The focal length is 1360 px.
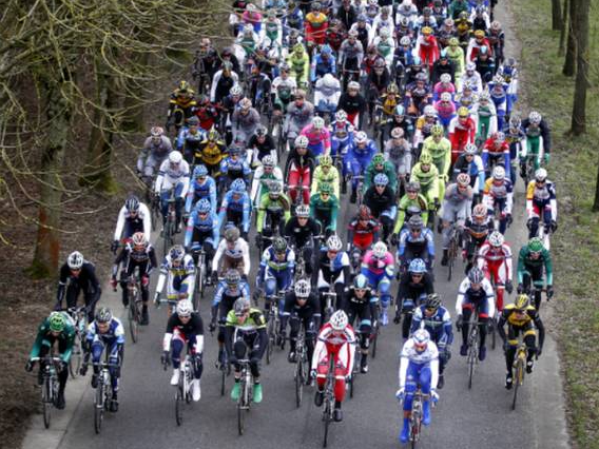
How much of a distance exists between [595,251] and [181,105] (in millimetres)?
10211

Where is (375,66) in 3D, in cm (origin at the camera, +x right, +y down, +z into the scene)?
(191, -394, 3409)

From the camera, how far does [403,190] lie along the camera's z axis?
30.3 meters

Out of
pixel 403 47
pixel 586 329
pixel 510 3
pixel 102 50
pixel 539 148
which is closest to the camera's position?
pixel 102 50

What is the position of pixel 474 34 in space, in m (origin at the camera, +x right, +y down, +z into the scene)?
(4.91, -5.36, 38.26)

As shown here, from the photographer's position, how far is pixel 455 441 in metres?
21.1

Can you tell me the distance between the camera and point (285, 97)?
109 feet

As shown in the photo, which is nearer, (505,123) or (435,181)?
(435,181)

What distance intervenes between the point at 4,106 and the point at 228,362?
5.34 metres

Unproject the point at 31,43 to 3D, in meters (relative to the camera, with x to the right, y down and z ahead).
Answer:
(-4.04, -2.72, 20.66)

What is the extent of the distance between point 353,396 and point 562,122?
19564 millimetres

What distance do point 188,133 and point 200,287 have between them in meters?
5.01

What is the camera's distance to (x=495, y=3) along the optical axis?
47987 millimetres

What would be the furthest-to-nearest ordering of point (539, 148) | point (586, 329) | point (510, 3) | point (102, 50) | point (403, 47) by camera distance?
point (510, 3), point (403, 47), point (539, 148), point (586, 329), point (102, 50)

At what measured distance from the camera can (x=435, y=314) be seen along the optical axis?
21809 mm

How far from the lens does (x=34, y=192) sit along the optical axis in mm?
32997

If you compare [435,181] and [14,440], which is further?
[435,181]

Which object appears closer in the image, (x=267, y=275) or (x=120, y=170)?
(x=267, y=275)

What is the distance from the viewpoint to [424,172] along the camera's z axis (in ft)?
91.5

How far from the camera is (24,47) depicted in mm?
21751

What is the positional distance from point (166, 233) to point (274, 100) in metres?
7.17

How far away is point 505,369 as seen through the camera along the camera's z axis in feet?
77.5

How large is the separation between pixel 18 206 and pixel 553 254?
40.2 feet
